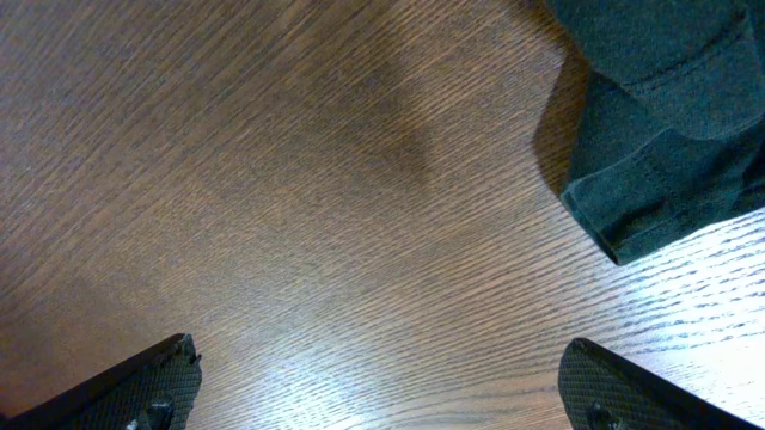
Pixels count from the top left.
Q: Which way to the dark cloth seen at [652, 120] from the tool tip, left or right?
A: right
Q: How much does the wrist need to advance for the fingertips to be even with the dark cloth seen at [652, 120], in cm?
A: 3.8 cm
